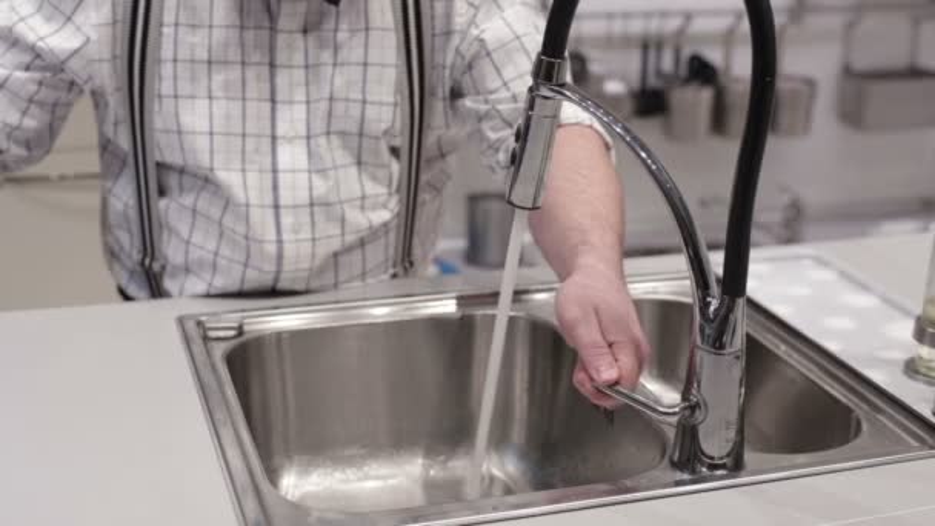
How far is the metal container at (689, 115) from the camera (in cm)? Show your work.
Endpoints: (689, 83), (689, 141)
Real size ≈ 12.1 cm
Size in pixels = 141 − 83 = 58 px
Focal length ≈ 1120 px
Depth = focal length × real size ÷ size in pixels = 1120 × 12.1 ÷ 58 = 233.7 cm
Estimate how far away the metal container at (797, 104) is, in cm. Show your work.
Endpoints: (797, 74), (789, 135)
Real size ≈ 13.1 cm
Size in pixels = √((797 − 789)² + (135 − 74)²) = 62 px
Depth = focal length × real size ÷ size in pixels = 1120 × 13.1 ÷ 62 = 236.6 cm
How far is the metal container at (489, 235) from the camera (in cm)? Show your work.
Endpoints: (490, 191), (488, 267)
Real size ≈ 16.1 cm
Size in pixels = √((490 − 488)² + (267 − 191)²) = 76 px
Depth = focal length × real size ÷ size in pixels = 1120 × 16.1 ÷ 76 = 237.3 cm
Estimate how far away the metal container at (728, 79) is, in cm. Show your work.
Endpoints: (734, 12), (730, 135)
Real size ≈ 25.6 cm
Size in pixels = √((734 − 730)² + (135 − 12)²) = 123 px
Depth = focal length × real size ÷ size in pixels = 1120 × 25.6 ÷ 123 = 233.1 cm
